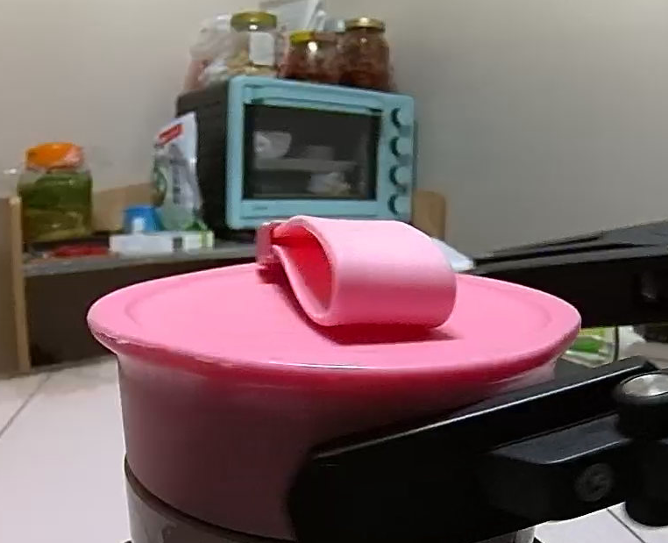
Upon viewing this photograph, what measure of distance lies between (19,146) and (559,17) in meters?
1.040

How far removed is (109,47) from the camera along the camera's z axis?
4.116ft

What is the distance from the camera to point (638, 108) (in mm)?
1009

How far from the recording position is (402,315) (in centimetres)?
10.0

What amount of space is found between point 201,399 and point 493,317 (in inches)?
1.99

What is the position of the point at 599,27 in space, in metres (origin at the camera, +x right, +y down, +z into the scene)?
(0.465, -0.451, 1.053)

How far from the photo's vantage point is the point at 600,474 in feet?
0.252

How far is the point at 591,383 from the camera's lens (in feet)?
0.286

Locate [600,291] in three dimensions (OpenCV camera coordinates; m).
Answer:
(0.068, 0.003, 0.159)

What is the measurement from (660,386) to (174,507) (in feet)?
0.236

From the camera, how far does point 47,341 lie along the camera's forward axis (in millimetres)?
1137

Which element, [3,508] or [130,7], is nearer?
[3,508]

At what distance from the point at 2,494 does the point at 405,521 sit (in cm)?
30.5

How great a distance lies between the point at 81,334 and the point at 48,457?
872 mm

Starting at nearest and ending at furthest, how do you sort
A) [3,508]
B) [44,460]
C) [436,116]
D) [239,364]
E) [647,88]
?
[239,364]
[3,508]
[44,460]
[647,88]
[436,116]

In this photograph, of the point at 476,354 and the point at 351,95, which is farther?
the point at 351,95

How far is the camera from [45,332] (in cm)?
113.3

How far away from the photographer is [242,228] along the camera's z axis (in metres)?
1.191

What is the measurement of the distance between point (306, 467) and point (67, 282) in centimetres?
117.3

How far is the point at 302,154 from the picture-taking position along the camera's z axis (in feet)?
4.248

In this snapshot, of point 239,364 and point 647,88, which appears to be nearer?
point 239,364

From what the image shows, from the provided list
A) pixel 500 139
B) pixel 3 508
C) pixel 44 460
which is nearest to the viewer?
pixel 3 508

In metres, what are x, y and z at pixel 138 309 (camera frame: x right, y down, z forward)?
(-0.031, 0.005, 0.102)
